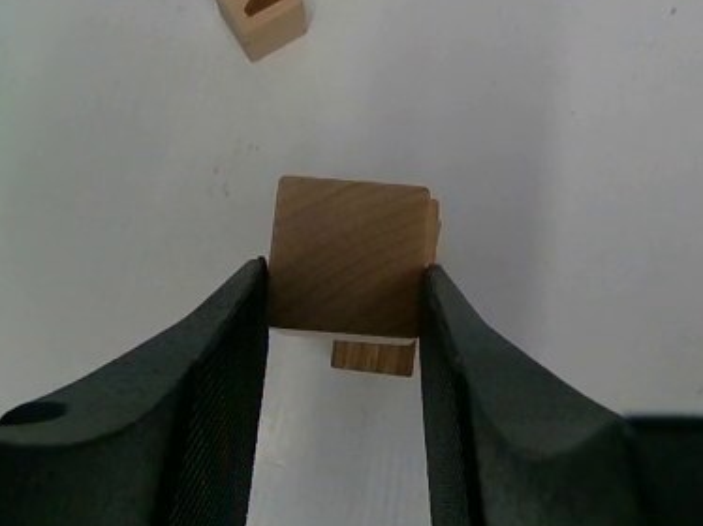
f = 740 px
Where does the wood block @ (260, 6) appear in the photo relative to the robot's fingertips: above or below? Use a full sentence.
In the photo, the wood block @ (260, 6) is above the robot's fingertips.
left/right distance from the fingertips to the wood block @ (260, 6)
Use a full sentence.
The lateral shift required before the jaws line up with the wood block @ (260, 6) is 4 centimeters left.
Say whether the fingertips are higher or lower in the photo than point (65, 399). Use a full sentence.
The fingertips are higher in the photo.
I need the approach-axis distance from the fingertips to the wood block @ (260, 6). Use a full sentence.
Only counting the approach direction, the wood block @ (260, 6) is forward of the fingertip plane by 18 centimeters.
